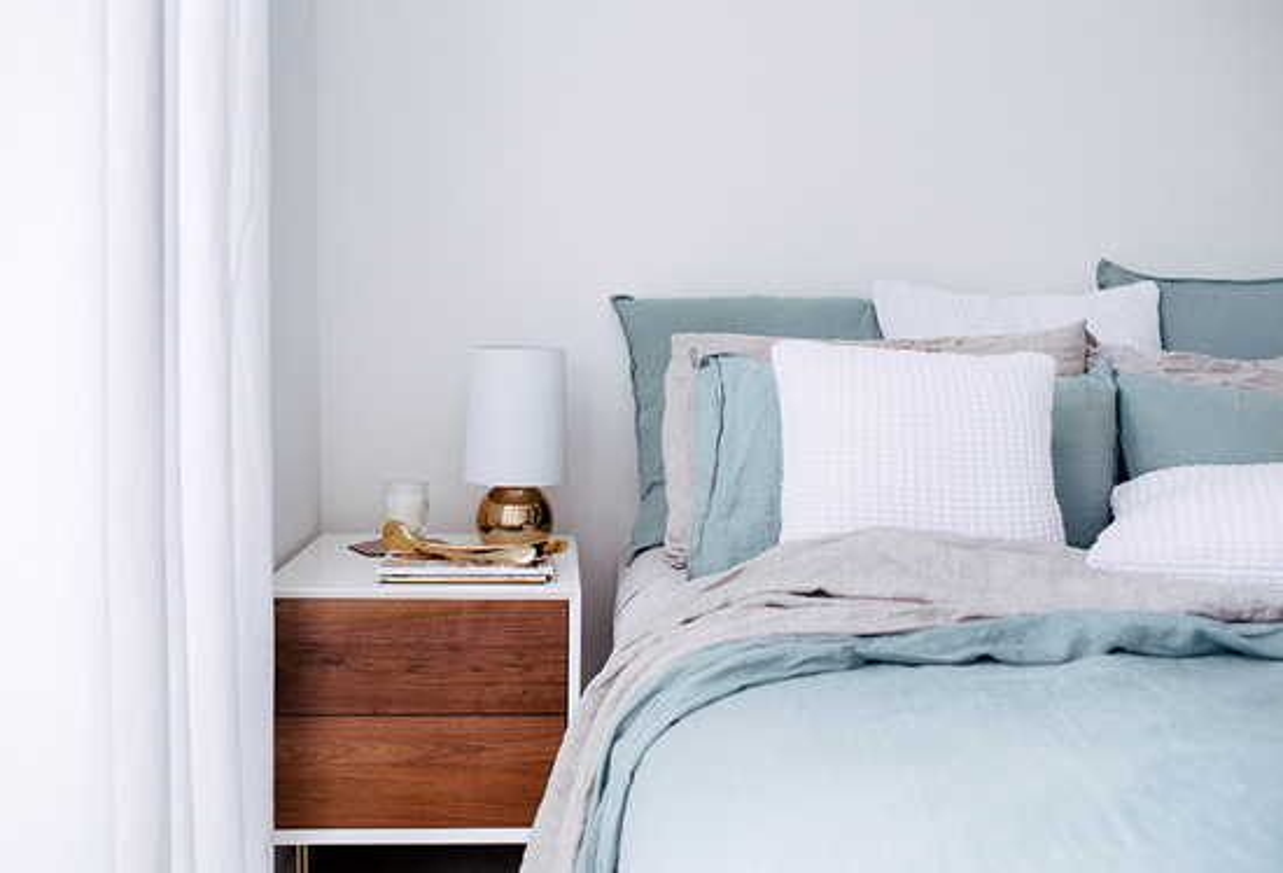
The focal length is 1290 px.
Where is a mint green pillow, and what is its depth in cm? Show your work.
Location: (759, 458)
Opposite edges: (693, 468), (1113, 449)
Span in the image = sqrt((1113 - 693)^2 + (468 - 449)^2) = 420 px
Physical span ≈ 67.4 cm
Depth = focal length * physical span / span in the image = 1290 * 67.4 / 420 = 207.0 cm
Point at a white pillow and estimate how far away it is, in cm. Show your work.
Location: (915, 442)
Opposite edges: (782, 428), (1050, 456)
Span in the image = sqrt((1050 - 782)^2 + (456 - 428)^2) = 269 px
Physical span ≈ 40.2 cm
Depth = focal length * physical span / span in the image = 1290 * 40.2 / 269 = 192.8 cm
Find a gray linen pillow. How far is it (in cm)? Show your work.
Location: (761, 346)
Opposite edges: (663, 440), (1083, 323)
Span in the image = sqrt((1083 - 663)^2 + (440 - 323)^2) = 436 px
Physical span ≈ 74.9 cm
Depth = focal length * physical span / span in the image = 1290 * 74.9 / 436 = 221.6 cm
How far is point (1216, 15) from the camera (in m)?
2.68
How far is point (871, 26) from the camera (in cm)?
259.1
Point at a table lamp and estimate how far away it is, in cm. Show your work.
Location: (516, 437)
Opposite edges: (512, 542), (521, 346)
Span in the image = sqrt((521 - 512)^2 + (542 - 346)^2) = 196 px
Physical span ≈ 34.7 cm
Depth = focal length * physical span / span in the image = 1290 * 34.7 / 196 = 228.4 cm
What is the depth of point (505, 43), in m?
2.52
